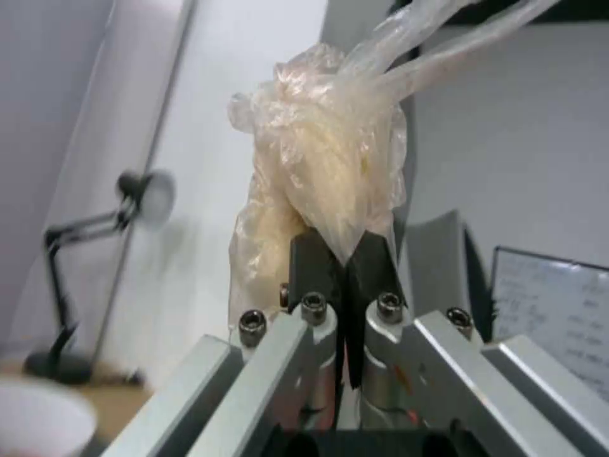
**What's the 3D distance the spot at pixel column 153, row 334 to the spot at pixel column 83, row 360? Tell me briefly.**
Approximately 18.1 cm.

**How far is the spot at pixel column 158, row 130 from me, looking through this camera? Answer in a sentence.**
I'd say 108.5 cm.

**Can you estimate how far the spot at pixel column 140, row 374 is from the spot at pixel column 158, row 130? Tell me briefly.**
About 61.1 cm.

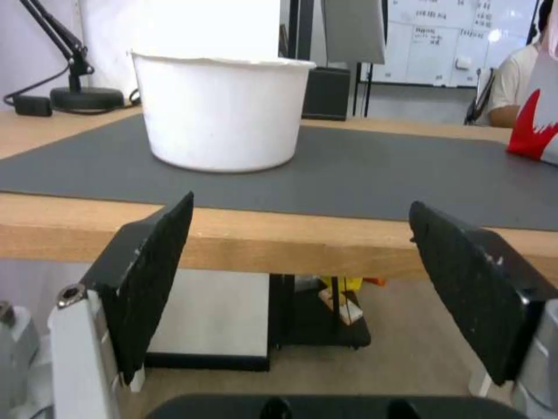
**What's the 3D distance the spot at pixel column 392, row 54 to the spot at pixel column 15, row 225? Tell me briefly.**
Approximately 305.8 cm.

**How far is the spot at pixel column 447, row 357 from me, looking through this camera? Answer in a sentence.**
I'd say 125.7 cm.

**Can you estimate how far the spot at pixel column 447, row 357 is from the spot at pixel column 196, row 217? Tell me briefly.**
About 140.9 cm.

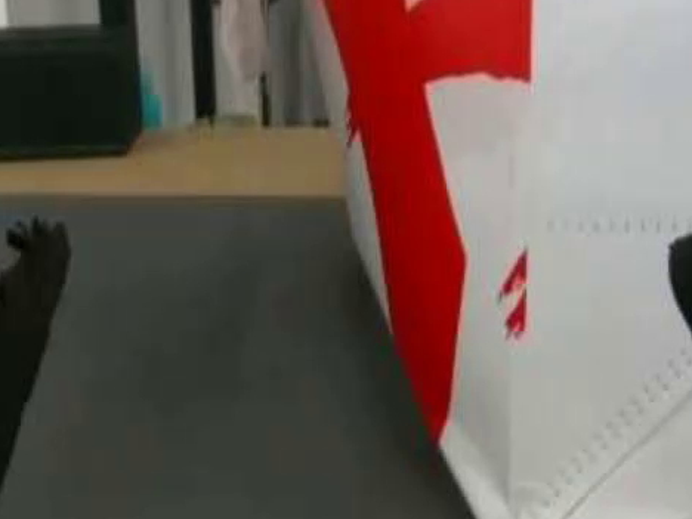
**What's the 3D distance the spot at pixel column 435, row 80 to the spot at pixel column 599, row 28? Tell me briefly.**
Approximately 5.4 cm.

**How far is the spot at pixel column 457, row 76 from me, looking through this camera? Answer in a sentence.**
I'd say 24.6 cm.

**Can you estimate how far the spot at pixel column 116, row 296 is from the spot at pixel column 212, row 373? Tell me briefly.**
About 11.4 cm.

